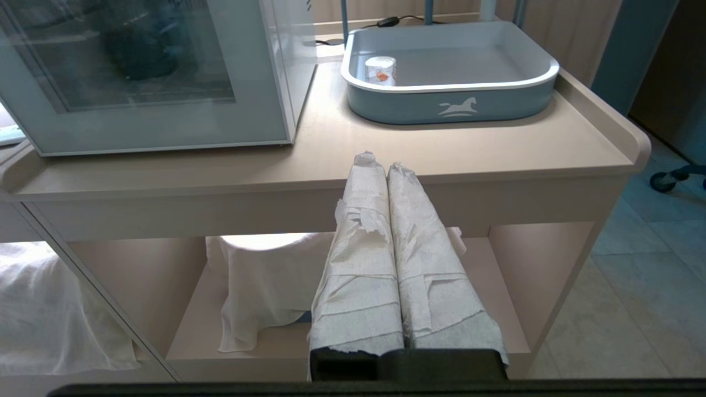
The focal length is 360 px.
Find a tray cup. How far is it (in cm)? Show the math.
Location: (380, 70)
Edge pixels: (366, 71), (395, 71)
Apparent span = 395 − 366 = 29 px
True span ≈ 4.6 cm
Depth = focal length × true span ÷ apparent span = 360 × 4.6 ÷ 29 = 57.1 cm
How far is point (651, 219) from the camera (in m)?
1.528
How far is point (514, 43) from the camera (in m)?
0.706
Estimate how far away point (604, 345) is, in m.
1.173
